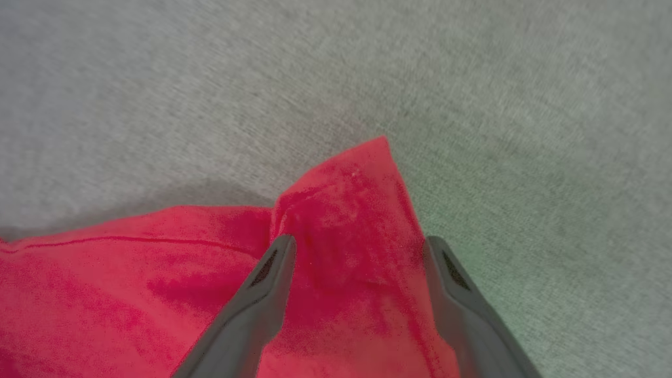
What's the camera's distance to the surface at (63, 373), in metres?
0.117 metres.

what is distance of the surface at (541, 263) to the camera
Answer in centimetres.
12.0 centimetres.

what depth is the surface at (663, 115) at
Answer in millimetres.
118 millimetres.

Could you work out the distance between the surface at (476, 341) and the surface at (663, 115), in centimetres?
13.0 centimetres.

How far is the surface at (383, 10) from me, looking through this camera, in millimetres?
128 millimetres.

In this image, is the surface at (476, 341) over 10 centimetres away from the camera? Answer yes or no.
No.

